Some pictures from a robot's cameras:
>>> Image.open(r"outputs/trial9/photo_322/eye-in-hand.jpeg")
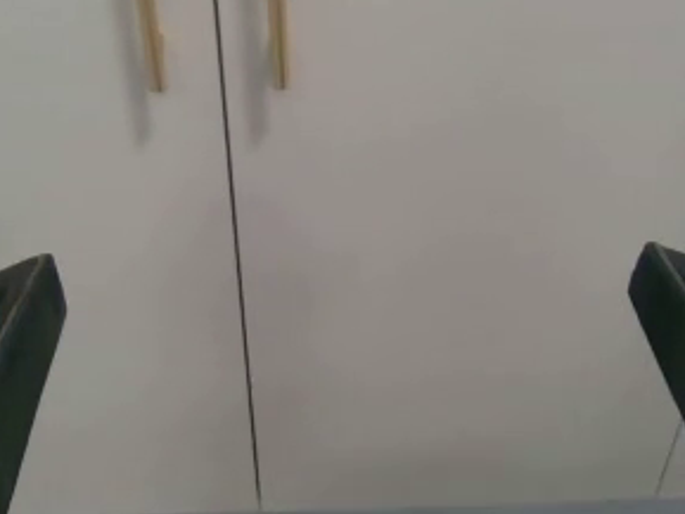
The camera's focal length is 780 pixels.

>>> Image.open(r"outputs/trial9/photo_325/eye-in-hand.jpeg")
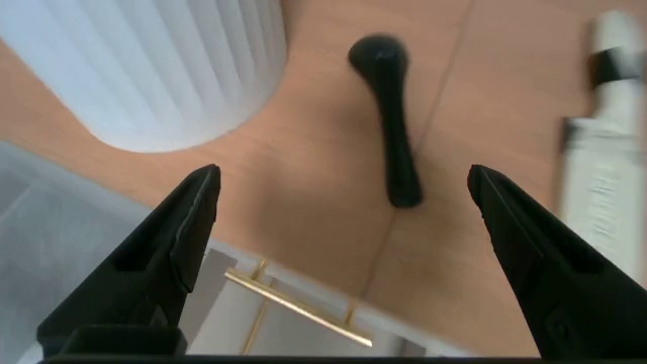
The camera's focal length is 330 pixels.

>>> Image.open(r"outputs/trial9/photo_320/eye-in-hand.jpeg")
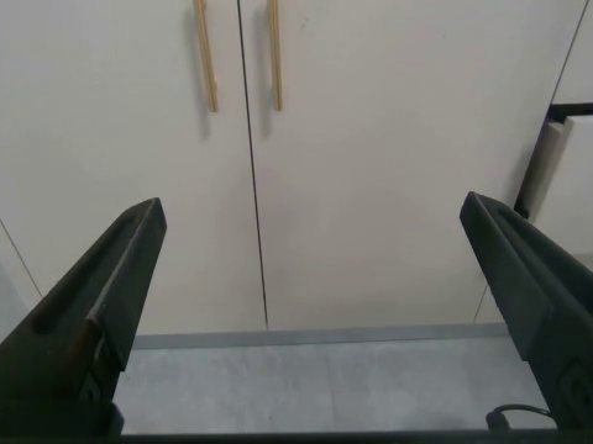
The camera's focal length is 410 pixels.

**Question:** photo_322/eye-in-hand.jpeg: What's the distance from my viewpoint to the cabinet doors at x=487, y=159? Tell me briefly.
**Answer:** Looking through the camera, the cabinet doors at x=487, y=159 is about 58.1 centimeters away.

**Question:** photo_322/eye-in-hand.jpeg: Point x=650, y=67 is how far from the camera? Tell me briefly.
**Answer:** From where the picture was taken, point x=650, y=67 is about 55.4 centimeters away.

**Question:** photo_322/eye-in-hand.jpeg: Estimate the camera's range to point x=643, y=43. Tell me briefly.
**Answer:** The camera sees point x=643, y=43 at a depth of 54.4 centimeters.

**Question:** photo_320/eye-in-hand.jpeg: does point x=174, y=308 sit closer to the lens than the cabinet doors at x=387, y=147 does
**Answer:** nope

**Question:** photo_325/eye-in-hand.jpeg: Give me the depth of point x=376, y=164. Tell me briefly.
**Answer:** Along the camera's viewing axis, point x=376, y=164 is 23.5 centimeters out.

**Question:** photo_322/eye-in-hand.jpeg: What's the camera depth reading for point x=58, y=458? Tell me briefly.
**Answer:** From where the picture was taken, point x=58, y=458 is about 71.0 centimeters away.

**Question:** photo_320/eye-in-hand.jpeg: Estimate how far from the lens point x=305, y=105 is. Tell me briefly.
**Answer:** The estimated depth of point x=305, y=105 from the camera is 52.9 centimeters.

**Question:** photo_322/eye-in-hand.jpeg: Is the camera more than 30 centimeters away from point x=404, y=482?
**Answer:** yep

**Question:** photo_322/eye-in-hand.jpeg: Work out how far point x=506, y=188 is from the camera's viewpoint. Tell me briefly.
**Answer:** Along the camera's viewing axis, point x=506, y=188 is 59.4 centimeters out.

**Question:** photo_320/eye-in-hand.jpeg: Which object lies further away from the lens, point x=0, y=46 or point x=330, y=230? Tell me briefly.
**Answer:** Of the pair point x=0, y=46 and point x=330, y=230, the one farther out is point x=330, y=230.

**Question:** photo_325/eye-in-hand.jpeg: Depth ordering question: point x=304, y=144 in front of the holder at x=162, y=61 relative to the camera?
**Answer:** nope

